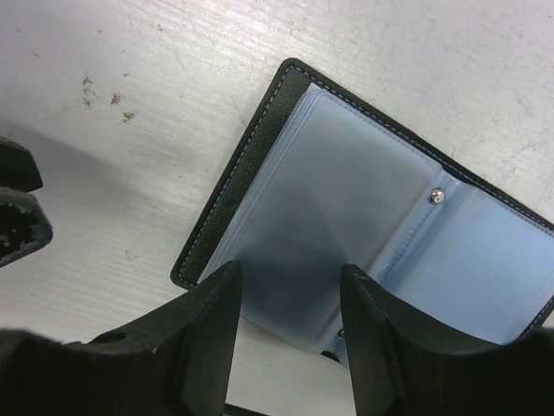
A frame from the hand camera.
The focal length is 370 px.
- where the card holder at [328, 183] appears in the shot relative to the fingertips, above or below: above
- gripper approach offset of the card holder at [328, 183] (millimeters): 20
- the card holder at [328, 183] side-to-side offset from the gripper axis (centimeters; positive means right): 1.5
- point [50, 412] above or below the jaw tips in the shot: below
